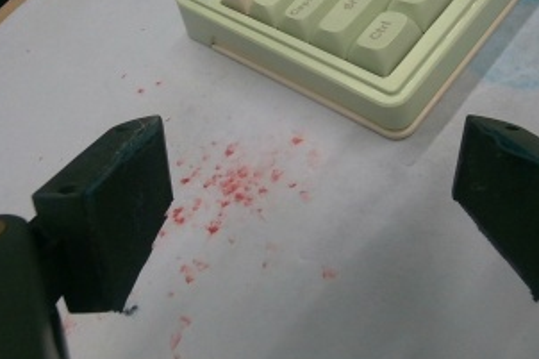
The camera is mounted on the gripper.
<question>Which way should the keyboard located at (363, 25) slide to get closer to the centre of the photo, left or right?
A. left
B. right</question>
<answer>A.</answer>
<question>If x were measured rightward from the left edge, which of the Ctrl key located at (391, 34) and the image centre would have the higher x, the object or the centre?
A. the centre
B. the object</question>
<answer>B.</answer>
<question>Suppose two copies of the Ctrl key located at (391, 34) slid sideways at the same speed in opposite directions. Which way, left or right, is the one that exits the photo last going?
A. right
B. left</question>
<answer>B.</answer>
